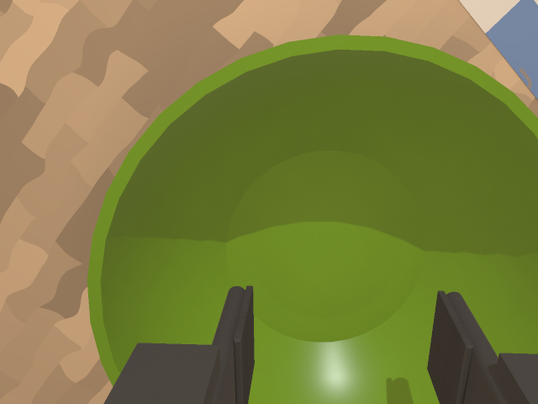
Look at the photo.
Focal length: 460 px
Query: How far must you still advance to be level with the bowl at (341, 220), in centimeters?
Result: 4.2 cm along the approach axis.
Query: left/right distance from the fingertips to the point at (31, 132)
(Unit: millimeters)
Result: Something like 92 mm left.
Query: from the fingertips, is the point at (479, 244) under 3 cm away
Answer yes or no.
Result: No.
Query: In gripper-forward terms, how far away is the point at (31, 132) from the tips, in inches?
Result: Roughly 1.6 in ahead of the tips.
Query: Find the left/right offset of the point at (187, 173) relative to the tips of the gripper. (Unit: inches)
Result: Roughly 1.6 in left for the point at (187, 173).
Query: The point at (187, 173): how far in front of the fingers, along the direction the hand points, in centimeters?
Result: Estimated 2.3 cm.
